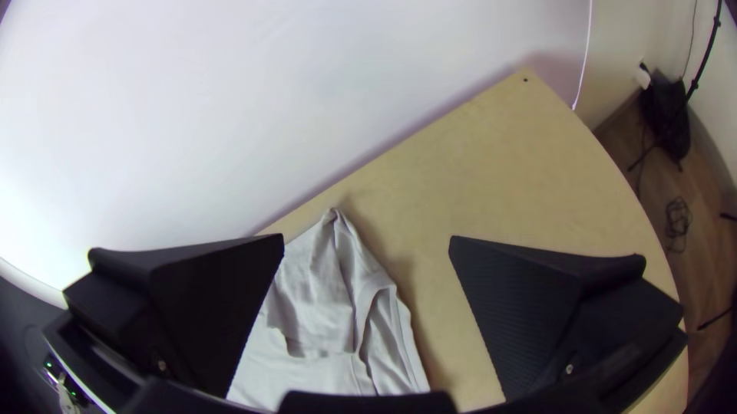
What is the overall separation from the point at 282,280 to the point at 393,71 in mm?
346

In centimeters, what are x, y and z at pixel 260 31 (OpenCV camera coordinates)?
(-10.9, -14.7, 22.5)

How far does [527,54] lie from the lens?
36.5cm

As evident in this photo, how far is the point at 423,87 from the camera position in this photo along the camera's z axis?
0.357 meters

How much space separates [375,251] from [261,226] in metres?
0.271

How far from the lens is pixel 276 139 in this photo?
344 mm

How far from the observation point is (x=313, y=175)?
424 mm

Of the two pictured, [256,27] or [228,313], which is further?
[256,27]

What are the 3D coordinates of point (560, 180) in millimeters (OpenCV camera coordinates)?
(222, 6, 246)

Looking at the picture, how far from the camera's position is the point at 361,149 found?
416 mm

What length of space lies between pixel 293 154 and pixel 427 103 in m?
0.214

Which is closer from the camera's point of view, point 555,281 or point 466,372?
point 555,281

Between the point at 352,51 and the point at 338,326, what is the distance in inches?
13.58

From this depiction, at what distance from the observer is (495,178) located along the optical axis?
288 mm

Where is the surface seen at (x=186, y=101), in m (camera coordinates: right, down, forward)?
(-0.210, -0.086, 0.247)

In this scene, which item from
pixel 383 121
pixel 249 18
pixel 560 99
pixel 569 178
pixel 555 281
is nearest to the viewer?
pixel 555 281

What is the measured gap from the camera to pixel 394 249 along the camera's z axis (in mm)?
315

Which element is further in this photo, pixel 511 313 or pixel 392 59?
pixel 392 59

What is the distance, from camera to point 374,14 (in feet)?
0.832

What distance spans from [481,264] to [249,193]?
0.397m

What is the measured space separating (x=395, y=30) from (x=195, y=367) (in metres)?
0.330

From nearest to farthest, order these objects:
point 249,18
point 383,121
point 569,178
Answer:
1. point 249,18
2. point 569,178
3. point 383,121

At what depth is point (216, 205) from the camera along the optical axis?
0.398 meters
